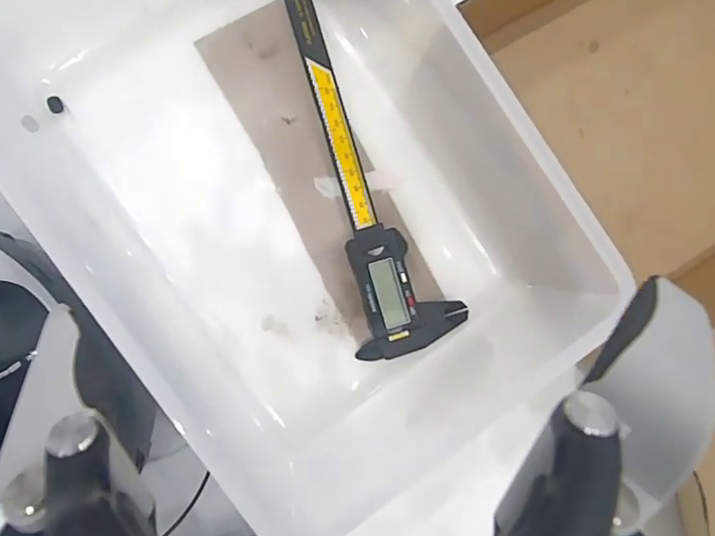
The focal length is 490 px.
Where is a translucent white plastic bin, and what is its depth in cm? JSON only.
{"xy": [145, 188], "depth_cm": 28.3}
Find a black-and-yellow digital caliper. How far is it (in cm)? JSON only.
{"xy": [404, 325], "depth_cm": 28.3}
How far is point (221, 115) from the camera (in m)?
0.28
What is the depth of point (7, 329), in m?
0.75
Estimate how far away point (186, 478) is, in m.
0.97
